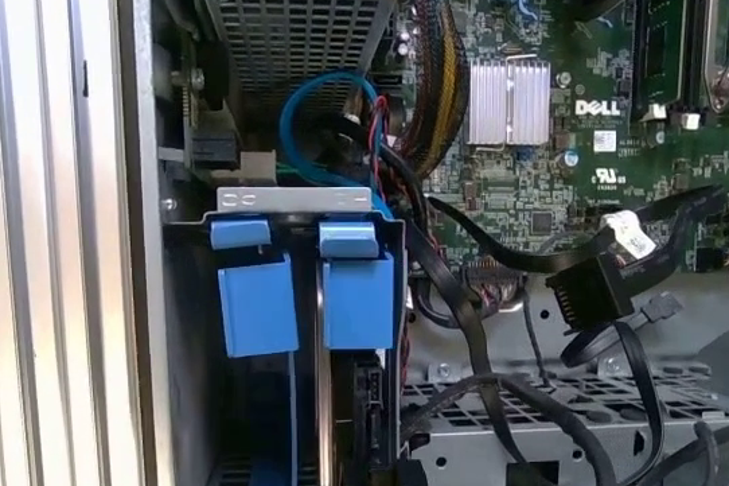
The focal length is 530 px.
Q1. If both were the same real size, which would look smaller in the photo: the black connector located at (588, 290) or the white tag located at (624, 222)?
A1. the white tag

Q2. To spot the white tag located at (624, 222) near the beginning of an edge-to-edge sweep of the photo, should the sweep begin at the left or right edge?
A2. right

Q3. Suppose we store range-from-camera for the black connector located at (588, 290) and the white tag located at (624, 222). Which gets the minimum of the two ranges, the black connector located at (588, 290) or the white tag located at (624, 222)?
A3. the black connector

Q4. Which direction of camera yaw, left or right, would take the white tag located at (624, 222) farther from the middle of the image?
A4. left

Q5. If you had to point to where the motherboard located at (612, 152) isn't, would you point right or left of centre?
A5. left

